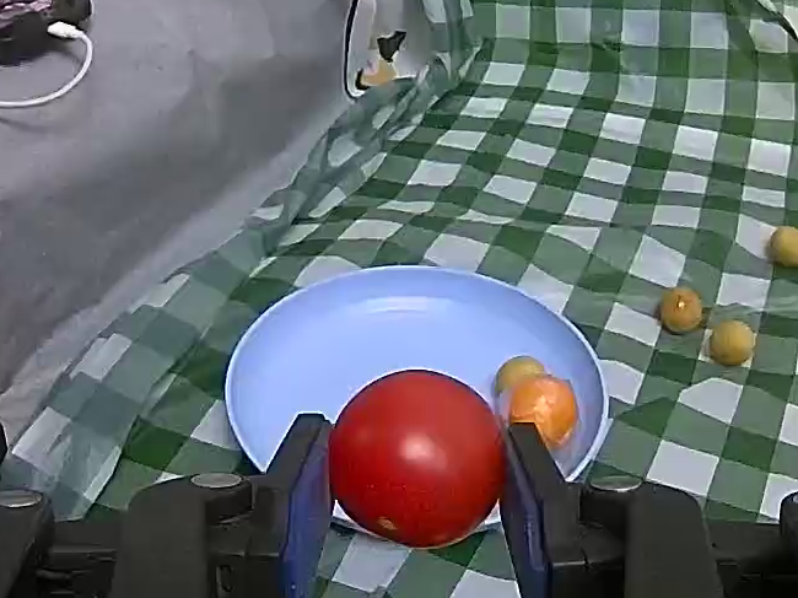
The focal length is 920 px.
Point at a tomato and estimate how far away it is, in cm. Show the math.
Pixel: (418, 457)
Opposite edges: (417, 371), (417, 548)
Size in the image = 548 − 371 = 177 px
Real size ≈ 2.7 cm
Distance = focal length × real size ÷ size in the image = 920 × 2.7 ÷ 177 = 14.0 cm
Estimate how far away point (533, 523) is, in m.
0.11
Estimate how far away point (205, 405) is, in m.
0.48
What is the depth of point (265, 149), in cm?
69.2
